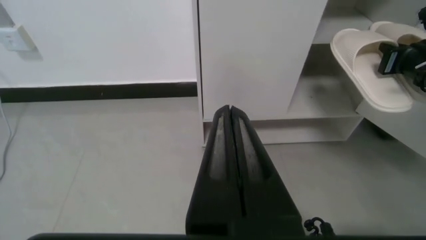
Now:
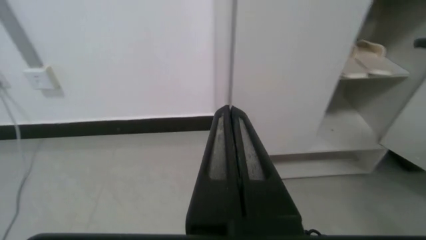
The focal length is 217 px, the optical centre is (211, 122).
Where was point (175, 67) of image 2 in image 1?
[153, 29]
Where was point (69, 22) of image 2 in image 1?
out of view
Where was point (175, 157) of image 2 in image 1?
[157, 122]
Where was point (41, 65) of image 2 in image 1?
[13, 24]
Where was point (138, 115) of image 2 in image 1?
[120, 80]
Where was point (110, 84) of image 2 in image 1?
[88, 47]
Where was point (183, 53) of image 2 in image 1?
[160, 13]
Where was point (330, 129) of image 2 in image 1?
[309, 96]
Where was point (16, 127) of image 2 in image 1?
out of view
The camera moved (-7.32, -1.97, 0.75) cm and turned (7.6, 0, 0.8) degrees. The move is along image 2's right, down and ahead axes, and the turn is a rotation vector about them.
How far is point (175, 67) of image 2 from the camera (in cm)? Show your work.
Match in image 1: (153, 29)
Lens distortion: small
Without the rotation = (153, 29) rotated by (-7.6, 0, -0.8) degrees = (155, 62)
Disparity in x = 155 - 175 = -20 px
Pixels from centre = 155 - 211 = -56 px
Depth = (focal length · move right - pixels from centre · move ahead) / disparity = (217 · (-7.32) - (-56) · 0.75) / (-20) = (-1588.44 - (-42)) / (-20) = -1546.44 / (-20) = 77.3 cm
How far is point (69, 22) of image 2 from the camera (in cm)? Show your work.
Match in image 1: out of view, so can't triangulate
Depth by eye ≈ 65.1 cm
